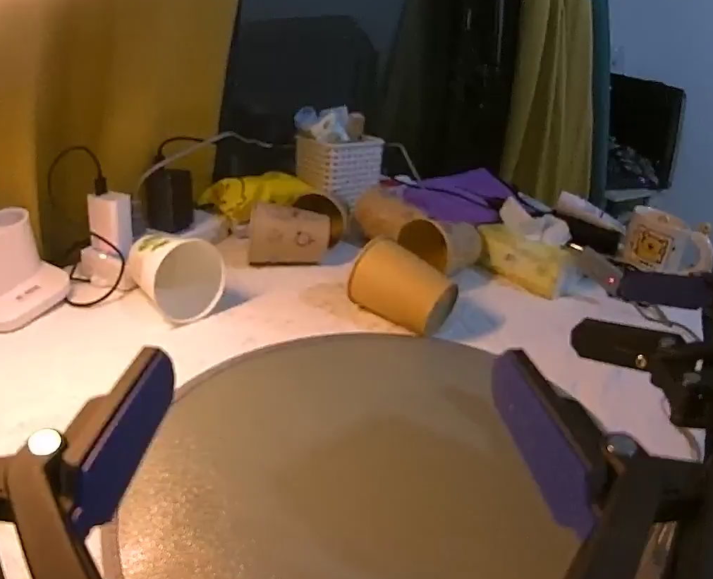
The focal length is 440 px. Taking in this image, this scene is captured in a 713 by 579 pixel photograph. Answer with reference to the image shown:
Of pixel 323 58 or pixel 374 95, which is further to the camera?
pixel 374 95

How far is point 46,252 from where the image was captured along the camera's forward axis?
37.3cm

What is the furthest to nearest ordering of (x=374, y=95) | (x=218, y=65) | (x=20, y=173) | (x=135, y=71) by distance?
(x=374, y=95) > (x=218, y=65) > (x=135, y=71) > (x=20, y=173)

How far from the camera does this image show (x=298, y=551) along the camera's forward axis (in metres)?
0.18

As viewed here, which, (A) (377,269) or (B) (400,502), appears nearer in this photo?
(B) (400,502)

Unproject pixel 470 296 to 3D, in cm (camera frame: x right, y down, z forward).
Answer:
(11.8, 0.9, 44.0)

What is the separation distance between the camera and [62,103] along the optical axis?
330 mm

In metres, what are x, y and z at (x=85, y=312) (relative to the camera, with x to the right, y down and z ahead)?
(-0.239, 0.026, 0.331)

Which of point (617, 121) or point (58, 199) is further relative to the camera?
point (617, 121)

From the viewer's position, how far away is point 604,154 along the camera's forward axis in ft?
3.52

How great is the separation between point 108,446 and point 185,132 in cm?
45.1

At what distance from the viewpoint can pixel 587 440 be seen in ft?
0.26

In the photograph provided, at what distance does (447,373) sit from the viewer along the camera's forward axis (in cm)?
32.0

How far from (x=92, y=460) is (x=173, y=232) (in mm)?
422

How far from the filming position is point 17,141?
0.29 m

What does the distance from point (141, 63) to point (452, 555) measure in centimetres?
48.7

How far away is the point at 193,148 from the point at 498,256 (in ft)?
1.20

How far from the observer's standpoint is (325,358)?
325mm

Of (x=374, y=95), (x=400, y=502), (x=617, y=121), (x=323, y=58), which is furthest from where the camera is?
(x=617, y=121)

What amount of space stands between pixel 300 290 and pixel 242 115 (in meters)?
0.42

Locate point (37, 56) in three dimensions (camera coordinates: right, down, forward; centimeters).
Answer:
(-28.8, -20.2, 26.8)

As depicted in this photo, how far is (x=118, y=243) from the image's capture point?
0.38 metres

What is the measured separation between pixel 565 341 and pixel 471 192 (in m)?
0.37
